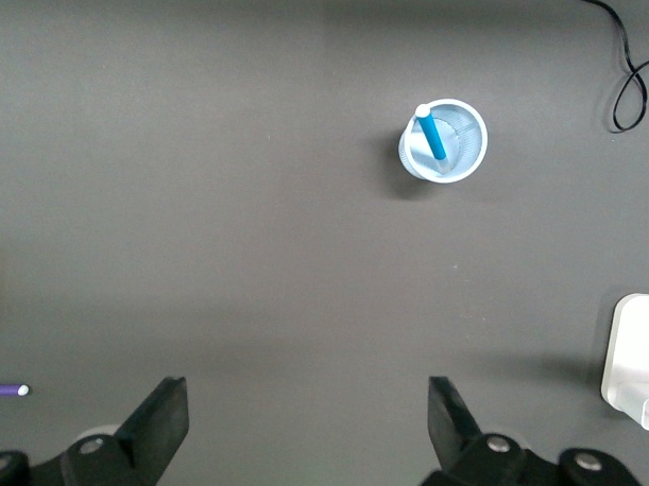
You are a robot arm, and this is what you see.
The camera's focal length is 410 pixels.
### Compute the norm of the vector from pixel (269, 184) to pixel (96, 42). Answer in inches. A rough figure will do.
12 in

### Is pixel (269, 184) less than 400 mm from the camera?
nope

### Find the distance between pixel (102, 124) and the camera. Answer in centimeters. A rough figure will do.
56 cm

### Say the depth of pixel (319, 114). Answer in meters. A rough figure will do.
0.54 m

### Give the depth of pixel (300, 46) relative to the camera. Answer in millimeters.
532 mm

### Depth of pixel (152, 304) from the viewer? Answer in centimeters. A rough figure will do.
59 cm

